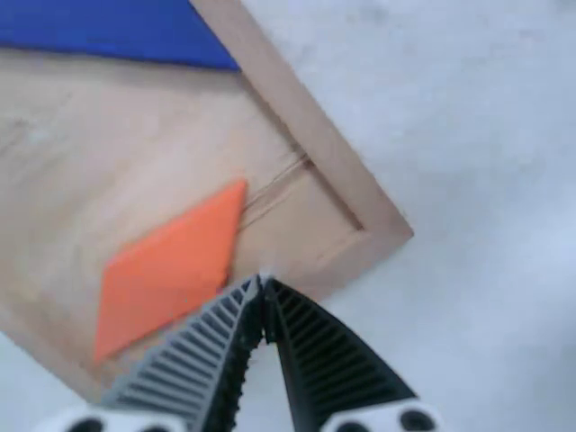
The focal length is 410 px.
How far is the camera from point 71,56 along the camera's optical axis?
10.5 cm

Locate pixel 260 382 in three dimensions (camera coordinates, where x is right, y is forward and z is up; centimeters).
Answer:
(-0.9, 13.8, -5.6)

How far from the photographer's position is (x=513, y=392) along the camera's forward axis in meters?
0.135

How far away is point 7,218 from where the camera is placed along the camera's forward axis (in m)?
0.121

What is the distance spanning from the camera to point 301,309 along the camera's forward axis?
0.108 m

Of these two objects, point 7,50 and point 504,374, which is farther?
point 504,374

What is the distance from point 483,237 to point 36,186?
12.9cm

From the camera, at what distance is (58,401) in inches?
5.67

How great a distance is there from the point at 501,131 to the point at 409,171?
0.025 meters

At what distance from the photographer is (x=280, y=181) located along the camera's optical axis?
0.114 metres

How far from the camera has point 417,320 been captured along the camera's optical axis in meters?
0.127

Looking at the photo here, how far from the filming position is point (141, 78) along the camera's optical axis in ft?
0.349

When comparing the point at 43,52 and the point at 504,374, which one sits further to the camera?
the point at 504,374

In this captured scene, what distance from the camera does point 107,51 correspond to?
0.334 feet

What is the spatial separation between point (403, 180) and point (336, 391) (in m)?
0.059

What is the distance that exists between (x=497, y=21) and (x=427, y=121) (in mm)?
28

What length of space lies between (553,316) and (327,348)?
0.256 ft

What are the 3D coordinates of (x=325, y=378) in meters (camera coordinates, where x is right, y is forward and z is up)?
(0.008, 0.087, -0.034)

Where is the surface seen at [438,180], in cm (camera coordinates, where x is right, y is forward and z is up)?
(4.1, 11.2, 1.0)

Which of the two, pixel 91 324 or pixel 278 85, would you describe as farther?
pixel 91 324

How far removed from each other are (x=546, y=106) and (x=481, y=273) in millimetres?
49
